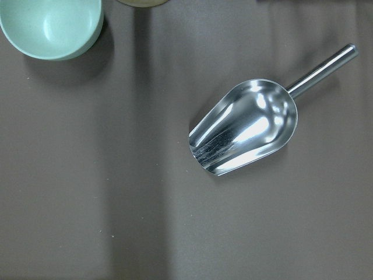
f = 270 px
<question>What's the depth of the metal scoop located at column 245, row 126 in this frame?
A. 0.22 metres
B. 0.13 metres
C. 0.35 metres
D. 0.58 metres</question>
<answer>C</answer>
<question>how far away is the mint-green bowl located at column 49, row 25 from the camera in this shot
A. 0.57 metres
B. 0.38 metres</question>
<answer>B</answer>
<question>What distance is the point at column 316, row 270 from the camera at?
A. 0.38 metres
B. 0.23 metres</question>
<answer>A</answer>
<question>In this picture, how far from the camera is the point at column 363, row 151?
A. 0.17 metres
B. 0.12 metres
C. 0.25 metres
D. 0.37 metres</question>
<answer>D</answer>
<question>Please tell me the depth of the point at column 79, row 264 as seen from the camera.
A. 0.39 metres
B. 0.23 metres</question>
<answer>A</answer>
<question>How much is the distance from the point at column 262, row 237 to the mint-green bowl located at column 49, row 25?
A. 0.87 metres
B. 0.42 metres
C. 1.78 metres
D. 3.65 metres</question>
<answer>B</answer>
